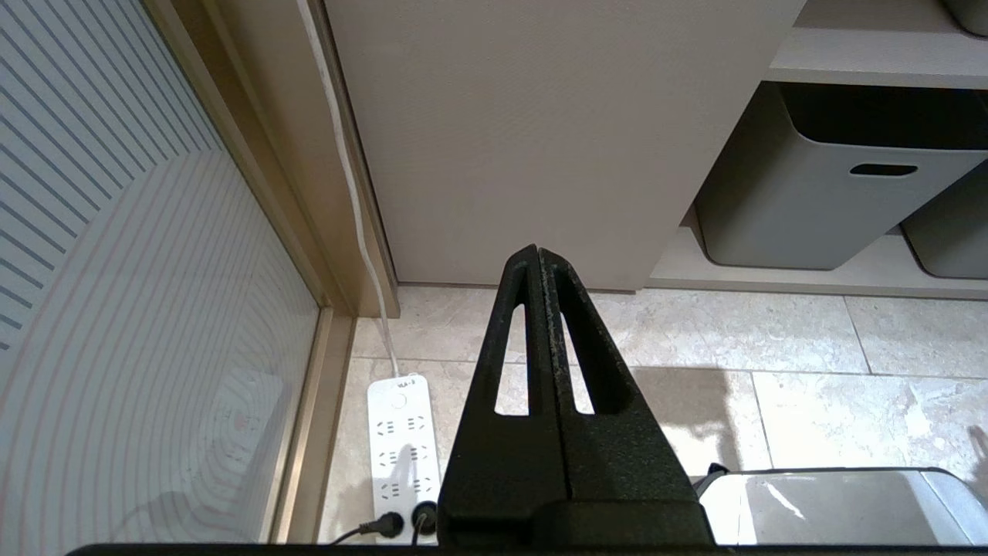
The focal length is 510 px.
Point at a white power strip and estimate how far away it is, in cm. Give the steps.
Location: (399, 406)
Opposite edges: (371, 462), (437, 458)
Span in the image = √((437 - 371)² + (462 - 458)²) = 66 px
Physical span ≈ 9.1 cm
Distance = focal length × physical span / span in the image = 510 × 9.1 / 66 = 70.3 cm
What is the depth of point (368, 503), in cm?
69.4
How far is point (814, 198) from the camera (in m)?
0.67
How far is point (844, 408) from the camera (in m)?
0.77
